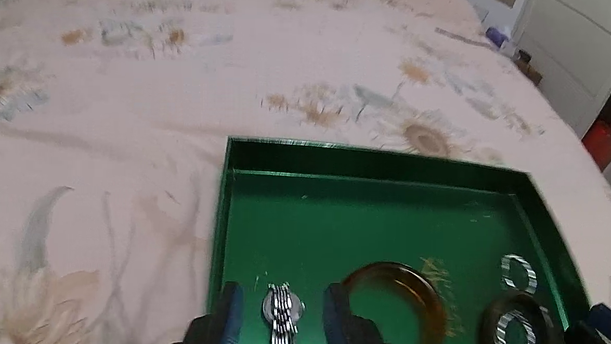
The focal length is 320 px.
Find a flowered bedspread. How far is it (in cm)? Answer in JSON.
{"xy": [67, 165], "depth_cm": 22.3}
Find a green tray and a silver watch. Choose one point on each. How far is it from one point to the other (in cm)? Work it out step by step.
Green tray: at (379, 157), depth ≈ 24.4 cm
Silver watch: at (282, 321), depth ≈ 16.8 cm
Offset in the image plane ≈ 12.8 cm
Depth offset = 24.4 − 16.8 = 7.6 cm
Distance = √(offset in the image plane² + depth offset²) = √(12.8² + 7.6²) = 14.9 cm
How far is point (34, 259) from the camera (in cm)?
16.8
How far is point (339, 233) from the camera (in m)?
0.223
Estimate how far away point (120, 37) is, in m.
0.392
